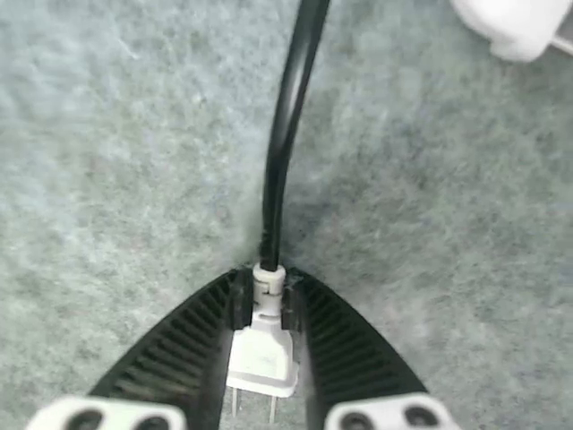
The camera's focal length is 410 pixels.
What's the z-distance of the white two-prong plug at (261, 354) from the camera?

Roughly 13.5 cm

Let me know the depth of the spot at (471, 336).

Roughly 14.3 cm

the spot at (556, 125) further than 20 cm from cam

No

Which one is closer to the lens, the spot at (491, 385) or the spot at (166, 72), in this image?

The spot at (166, 72)

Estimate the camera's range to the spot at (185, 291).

Roughly 13.7 cm

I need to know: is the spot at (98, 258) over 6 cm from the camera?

Yes

